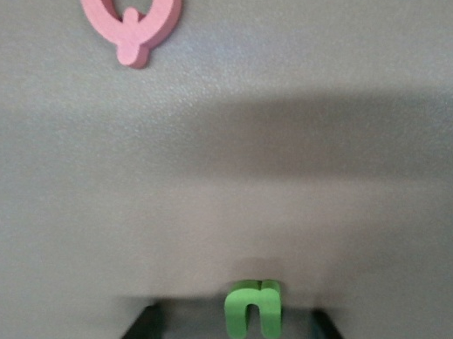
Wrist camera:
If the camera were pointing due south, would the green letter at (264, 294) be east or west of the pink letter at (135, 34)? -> west
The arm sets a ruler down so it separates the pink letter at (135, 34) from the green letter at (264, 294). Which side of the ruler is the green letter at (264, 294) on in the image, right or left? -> right
